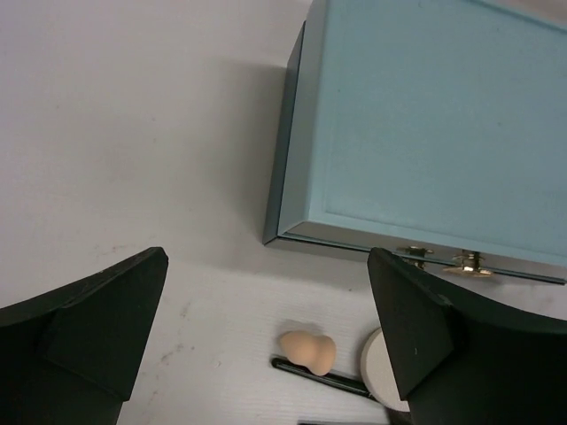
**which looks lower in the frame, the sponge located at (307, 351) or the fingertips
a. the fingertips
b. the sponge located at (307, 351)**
b

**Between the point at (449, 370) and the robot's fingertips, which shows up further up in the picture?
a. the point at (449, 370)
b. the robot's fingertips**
b

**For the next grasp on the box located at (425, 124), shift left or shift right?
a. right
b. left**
a

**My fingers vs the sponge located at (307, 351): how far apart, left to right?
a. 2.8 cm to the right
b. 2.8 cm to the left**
a

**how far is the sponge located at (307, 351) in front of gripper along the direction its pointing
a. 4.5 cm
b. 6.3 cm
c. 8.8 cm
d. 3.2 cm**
d

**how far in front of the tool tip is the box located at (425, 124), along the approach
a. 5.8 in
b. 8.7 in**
a

